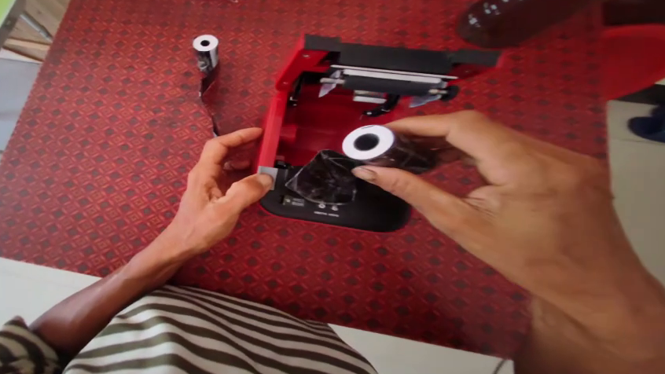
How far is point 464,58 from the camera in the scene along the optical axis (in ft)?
0.67

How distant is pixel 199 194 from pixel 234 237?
0.404 feet

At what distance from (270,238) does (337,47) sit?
255 millimetres

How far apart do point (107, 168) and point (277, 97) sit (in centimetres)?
23.3

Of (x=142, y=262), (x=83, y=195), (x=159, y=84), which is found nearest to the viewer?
(x=142, y=262)

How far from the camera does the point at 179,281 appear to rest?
0.28m

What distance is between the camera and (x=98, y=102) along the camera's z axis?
22.8 centimetres

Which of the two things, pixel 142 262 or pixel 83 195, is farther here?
pixel 83 195

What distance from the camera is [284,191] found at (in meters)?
0.22

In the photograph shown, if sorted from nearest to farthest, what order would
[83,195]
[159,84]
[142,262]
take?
[142,262] < [83,195] < [159,84]

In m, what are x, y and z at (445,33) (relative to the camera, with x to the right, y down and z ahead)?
(0.144, -0.276, 0.417)

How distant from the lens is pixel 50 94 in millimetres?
200

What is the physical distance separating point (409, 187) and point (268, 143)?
109 millimetres

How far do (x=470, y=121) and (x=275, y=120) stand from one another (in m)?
0.13

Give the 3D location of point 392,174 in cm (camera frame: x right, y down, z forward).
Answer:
(3.6, -1.2, 20.8)

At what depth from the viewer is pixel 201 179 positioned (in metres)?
0.20

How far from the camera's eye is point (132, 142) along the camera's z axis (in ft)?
0.81

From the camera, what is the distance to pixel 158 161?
0.857 feet

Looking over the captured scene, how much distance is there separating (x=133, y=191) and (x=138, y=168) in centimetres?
4.0

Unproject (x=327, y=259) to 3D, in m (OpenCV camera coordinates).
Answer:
(-0.009, 0.109, 0.338)

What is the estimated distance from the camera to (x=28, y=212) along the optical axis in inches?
7.69

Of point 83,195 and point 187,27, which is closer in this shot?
point 83,195
